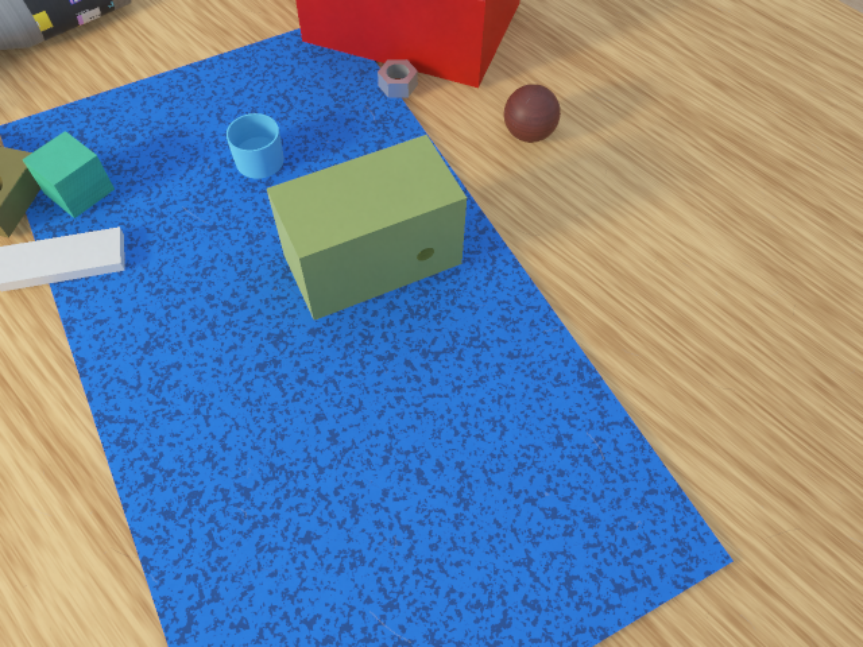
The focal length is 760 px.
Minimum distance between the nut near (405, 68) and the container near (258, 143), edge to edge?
Approx. 3.6 inches.
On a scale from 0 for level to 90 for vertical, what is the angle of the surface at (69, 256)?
Approx. 0 deg.
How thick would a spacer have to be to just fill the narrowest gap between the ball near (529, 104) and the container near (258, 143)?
Approx. 6.2 inches.
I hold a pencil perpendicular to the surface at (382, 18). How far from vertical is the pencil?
Approx. 90 deg.
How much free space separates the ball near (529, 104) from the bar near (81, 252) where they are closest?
Approx. 10.6 inches.
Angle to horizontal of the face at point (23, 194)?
Approx. 90 deg.
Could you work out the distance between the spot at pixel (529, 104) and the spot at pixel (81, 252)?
Approx. 12.2 inches.
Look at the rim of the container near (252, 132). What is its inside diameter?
Approx. 1.3 inches.
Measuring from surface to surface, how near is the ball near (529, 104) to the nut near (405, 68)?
Approx. 2.9 inches.
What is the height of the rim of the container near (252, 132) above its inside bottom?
Approx. 0.8 inches.
